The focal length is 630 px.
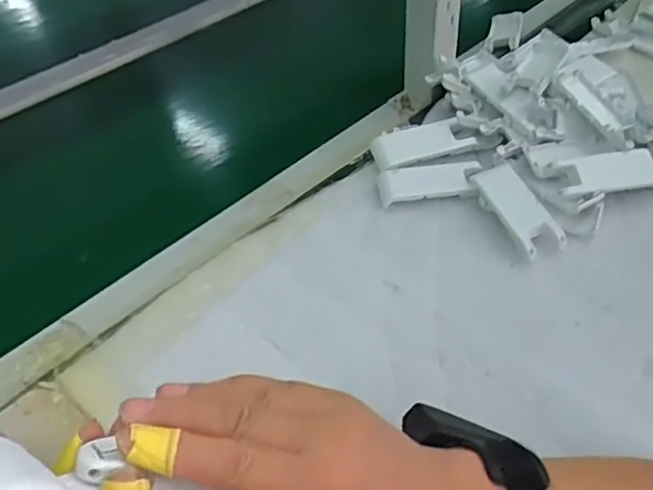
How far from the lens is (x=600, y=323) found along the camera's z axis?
484 millimetres

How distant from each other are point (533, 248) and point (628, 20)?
368 mm

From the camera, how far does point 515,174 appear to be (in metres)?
0.556

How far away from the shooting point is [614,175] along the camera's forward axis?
565 mm

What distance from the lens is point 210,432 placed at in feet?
0.875

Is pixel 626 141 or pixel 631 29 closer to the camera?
pixel 626 141

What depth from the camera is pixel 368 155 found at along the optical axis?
0.615 meters

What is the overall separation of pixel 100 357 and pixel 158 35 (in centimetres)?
47.7

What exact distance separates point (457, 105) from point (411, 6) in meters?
0.104

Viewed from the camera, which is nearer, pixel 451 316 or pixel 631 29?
pixel 451 316

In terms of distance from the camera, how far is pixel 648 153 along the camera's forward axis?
0.546 meters

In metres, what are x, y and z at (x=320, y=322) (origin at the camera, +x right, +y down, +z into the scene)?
(-0.004, 0.059, 0.483)

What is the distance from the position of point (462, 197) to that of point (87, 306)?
1.080 feet

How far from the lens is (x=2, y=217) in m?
0.826

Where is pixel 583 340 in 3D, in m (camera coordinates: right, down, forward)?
(0.201, 0.075, 0.480)

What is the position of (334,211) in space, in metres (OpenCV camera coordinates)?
(0.007, -0.030, 0.568)

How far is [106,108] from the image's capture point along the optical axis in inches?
33.56

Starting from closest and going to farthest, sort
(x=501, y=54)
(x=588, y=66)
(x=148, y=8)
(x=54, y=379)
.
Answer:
(x=54, y=379) → (x=588, y=66) → (x=501, y=54) → (x=148, y=8)

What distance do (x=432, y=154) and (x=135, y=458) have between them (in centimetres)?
42.0

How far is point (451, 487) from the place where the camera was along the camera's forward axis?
11.49 inches

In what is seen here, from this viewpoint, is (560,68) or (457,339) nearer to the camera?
(457,339)

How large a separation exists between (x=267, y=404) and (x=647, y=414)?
0.312m

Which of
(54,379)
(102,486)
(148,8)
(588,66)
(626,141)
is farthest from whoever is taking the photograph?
(148,8)
